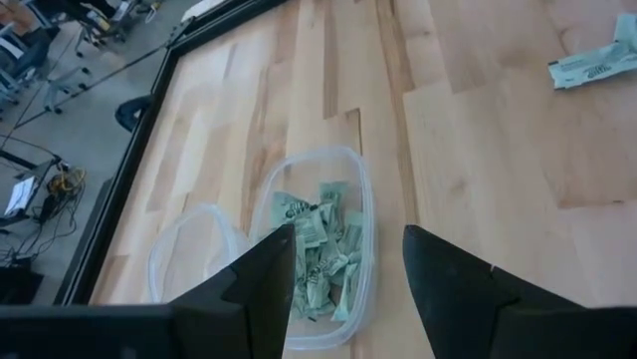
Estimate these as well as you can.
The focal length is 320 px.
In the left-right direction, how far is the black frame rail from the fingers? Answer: 0.309 m left
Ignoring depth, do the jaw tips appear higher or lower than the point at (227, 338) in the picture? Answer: higher
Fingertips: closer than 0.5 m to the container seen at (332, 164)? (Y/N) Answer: Y
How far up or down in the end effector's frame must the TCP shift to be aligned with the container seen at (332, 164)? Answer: 0.034 m down
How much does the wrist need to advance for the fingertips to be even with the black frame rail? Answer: about 0.240 m
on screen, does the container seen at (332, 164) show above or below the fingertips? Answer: above
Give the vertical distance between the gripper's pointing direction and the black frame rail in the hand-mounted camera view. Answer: 0.184 m down
